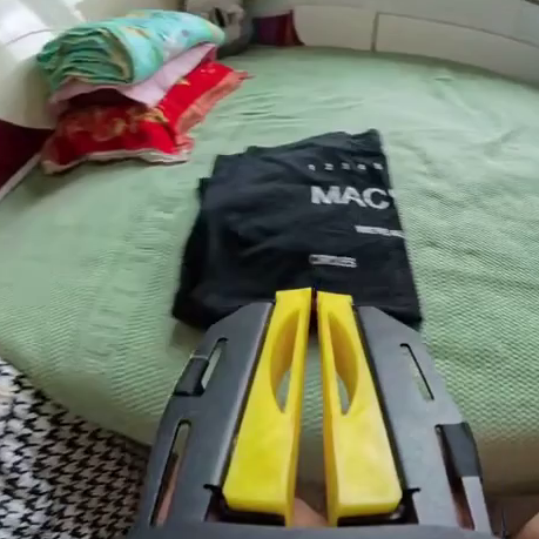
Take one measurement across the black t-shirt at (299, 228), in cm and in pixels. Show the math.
Actual span ≈ 30.8 cm
Edge pixels: (193, 230), (401, 227)
Span in the image = √((401 - 193)² + (230 - 227)²) = 208 px
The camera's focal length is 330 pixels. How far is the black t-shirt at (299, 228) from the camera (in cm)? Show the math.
Distance from the camera = focal length × actual span / span in the image = 330 × 30.8 / 208 = 48.9 cm
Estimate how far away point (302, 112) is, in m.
0.81
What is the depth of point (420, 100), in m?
0.91
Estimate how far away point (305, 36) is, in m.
1.31
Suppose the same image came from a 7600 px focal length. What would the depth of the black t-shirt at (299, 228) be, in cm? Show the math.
Distance from the camera = focal length × actual span / span in the image = 7600 × 30.8 / 208 = 1125.4 cm
